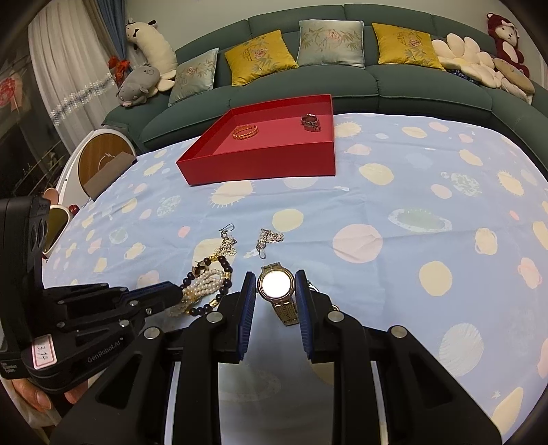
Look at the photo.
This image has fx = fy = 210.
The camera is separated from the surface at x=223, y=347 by 6 centimeters.
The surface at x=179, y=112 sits 103 centimeters from the camera.
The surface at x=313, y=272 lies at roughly 18 centimeters from the camera.
